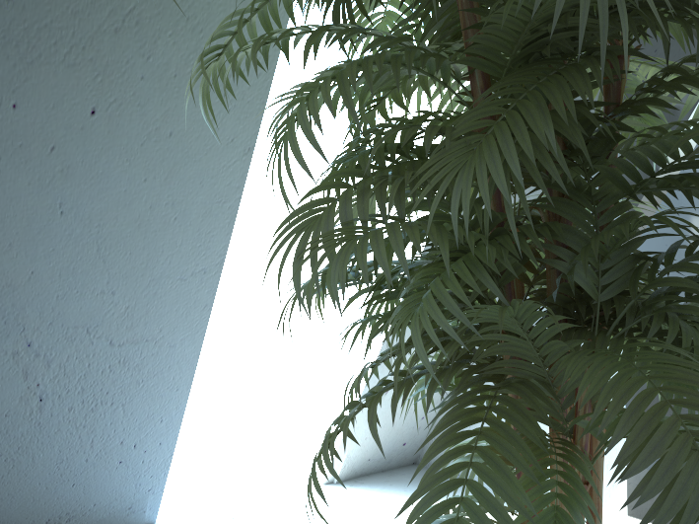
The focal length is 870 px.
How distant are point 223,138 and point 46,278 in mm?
531

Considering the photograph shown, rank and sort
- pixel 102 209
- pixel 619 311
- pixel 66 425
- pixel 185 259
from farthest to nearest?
pixel 66 425
pixel 185 259
pixel 102 209
pixel 619 311

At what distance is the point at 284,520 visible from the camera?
2856 mm

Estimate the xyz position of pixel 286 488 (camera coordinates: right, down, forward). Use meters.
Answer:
(-0.23, 0.84, 3.18)

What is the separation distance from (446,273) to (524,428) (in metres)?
0.21

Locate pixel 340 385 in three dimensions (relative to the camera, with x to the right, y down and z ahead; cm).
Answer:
(-3, 44, 308)

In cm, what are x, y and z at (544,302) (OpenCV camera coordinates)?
(27, 6, 121)

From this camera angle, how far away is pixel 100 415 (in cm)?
241

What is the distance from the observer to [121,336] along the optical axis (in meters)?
2.26

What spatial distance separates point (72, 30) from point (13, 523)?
60.8 inches

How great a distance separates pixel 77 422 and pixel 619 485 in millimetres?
1605

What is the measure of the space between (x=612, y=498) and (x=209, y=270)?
1.41 m

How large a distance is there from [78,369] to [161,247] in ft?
1.38

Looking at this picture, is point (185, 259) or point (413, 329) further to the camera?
point (185, 259)

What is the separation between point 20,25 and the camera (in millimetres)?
1637

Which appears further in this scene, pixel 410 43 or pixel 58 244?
pixel 58 244

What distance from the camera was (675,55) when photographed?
2.42m

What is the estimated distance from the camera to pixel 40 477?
2.45 m

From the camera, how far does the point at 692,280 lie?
103 cm

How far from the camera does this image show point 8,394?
7.18 feet

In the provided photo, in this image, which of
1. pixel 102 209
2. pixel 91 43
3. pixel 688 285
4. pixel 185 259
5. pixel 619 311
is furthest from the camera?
pixel 185 259

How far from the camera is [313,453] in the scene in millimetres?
3275

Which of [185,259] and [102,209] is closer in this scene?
[102,209]
